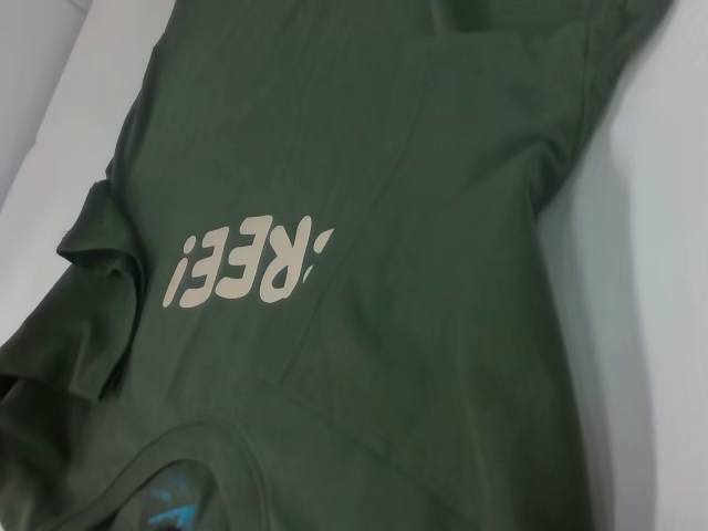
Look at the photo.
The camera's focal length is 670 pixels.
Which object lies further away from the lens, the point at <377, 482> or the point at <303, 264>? The point at <303, 264>
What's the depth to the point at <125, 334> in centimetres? ~48 centimetres
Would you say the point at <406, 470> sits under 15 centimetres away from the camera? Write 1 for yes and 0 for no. 0
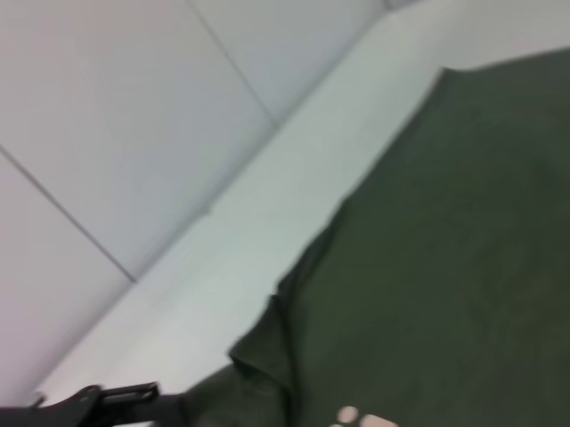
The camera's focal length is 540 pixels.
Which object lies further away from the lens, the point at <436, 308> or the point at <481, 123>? The point at <481, 123>
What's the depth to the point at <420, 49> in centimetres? ~87 centimetres
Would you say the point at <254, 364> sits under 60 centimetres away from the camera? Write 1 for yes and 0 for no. 1
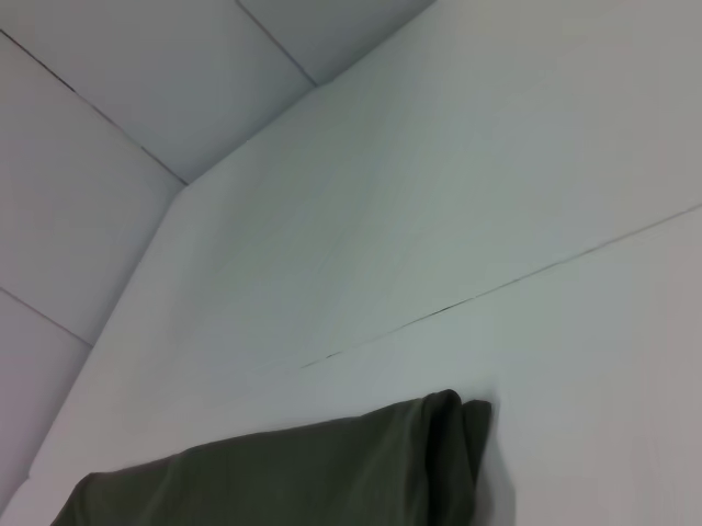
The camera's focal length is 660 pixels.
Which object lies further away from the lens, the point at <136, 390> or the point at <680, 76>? The point at <136, 390>
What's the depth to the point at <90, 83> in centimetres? ~113 centimetres
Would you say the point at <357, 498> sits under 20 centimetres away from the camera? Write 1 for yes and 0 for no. 0
